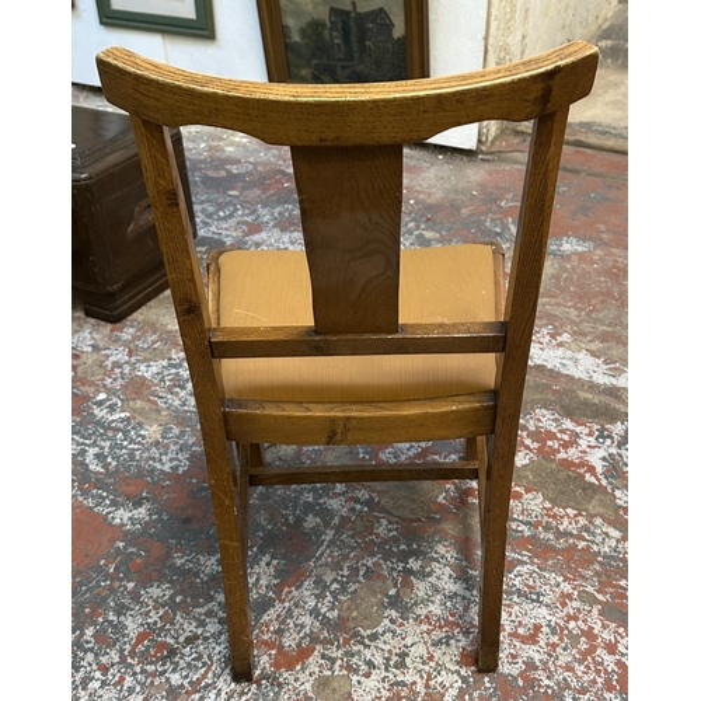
(1) Give your best guess for how wide the tapered chair leg at (x=230, y=560) is. In meters, please.
Solution: ~0.03 m
(2) Need to know how long the seat cushion is before moving on. In meters, please.
Solution: ~0.38 m
(3) The curved top rail at (x=349, y=100) — real length, in meters?
Solution: ~0.48 m
(4) Report the longest visible dimension of the horizontal rail at (x=359, y=341). In meters, please.
Solution: ~0.34 m
